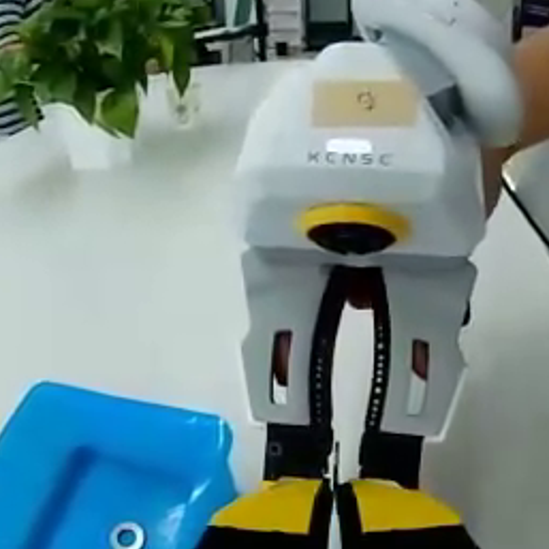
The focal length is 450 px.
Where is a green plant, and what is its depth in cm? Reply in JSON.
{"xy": [88, 50], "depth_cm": 49.8}
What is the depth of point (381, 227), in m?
0.107
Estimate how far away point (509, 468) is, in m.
0.222
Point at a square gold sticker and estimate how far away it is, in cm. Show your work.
Position in the image: (344, 103)
Edge pixels: (312, 103), (417, 103)
Size in the image = 417 - 312 = 105 px
True size ≈ 2.5 cm
Depth = focal length * true size / size in the image = 450 * 2.5 / 105 = 10.7 cm
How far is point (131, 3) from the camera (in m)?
0.518
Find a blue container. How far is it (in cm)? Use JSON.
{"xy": [82, 462], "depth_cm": 21.9}
